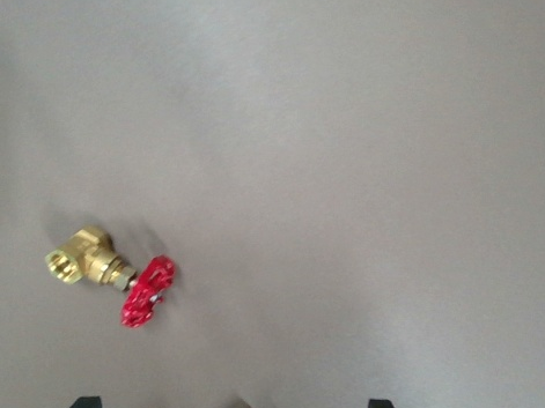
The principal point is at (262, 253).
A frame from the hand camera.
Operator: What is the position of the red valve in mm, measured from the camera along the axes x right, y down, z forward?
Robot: -68, 15, 289
